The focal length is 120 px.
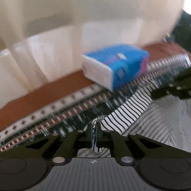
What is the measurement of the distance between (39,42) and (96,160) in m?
0.199

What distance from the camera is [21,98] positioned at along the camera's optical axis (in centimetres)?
21.5

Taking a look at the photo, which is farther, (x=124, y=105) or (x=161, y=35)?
(x=161, y=35)

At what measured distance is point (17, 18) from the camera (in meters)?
0.113

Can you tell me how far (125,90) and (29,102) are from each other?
0.673 feet

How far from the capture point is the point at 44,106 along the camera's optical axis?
0.679 ft

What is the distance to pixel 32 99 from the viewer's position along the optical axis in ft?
0.709

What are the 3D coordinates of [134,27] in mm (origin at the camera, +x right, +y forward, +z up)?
(125, 311, 219)

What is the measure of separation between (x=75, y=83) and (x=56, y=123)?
101 millimetres

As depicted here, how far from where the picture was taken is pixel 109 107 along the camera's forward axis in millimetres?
215

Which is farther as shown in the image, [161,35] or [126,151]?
[161,35]

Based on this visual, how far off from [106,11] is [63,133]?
26.6cm

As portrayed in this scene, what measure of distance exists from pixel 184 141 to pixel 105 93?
199mm

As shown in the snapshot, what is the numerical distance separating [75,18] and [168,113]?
26.7 cm

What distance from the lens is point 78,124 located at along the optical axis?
0.620ft

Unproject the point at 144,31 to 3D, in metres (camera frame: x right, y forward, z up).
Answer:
(0.182, 0.358, 0.238)

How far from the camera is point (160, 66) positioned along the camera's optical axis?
0.322m

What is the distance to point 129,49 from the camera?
0.822 ft

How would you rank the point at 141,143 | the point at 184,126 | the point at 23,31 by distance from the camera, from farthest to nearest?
the point at 184,126 → the point at 23,31 → the point at 141,143

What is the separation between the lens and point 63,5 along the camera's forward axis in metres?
0.148

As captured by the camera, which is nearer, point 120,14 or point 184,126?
point 184,126

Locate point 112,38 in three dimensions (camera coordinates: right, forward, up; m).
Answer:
(0.047, 0.291, 0.157)

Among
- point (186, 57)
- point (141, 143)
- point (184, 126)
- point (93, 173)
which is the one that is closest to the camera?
point (93, 173)
